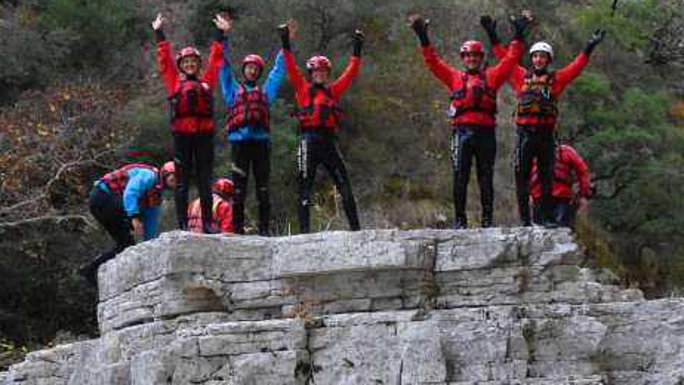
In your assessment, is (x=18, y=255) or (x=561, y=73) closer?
(x=561, y=73)

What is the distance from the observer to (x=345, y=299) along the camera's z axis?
10.2m

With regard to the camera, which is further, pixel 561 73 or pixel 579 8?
pixel 579 8

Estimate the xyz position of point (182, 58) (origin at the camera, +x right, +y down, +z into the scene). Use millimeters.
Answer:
(-1201, -1012, 11543)

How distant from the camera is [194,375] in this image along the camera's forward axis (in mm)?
9834

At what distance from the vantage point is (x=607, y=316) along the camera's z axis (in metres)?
10.5

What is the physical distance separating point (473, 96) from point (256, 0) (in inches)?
506

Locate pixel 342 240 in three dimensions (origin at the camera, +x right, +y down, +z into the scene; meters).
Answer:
(0.01, 0.32, 10.16)

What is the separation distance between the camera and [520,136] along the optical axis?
38.4 feet

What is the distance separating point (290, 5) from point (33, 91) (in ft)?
13.0

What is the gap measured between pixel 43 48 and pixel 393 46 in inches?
204

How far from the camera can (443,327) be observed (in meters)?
10.0

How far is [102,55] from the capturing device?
2380 centimetres

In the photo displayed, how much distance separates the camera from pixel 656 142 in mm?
22221

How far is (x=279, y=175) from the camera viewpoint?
802 inches

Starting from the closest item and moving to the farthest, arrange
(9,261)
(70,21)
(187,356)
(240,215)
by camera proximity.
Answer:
(187,356) → (240,215) → (9,261) → (70,21)

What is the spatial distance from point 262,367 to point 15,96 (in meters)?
13.4

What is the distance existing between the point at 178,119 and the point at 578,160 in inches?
133

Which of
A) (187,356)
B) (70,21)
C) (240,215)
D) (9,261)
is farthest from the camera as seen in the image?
(70,21)

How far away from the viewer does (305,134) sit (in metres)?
11.8

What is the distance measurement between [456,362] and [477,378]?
0.17 m

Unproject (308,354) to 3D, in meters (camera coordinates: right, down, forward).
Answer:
(-0.22, 1.06, 9.91)
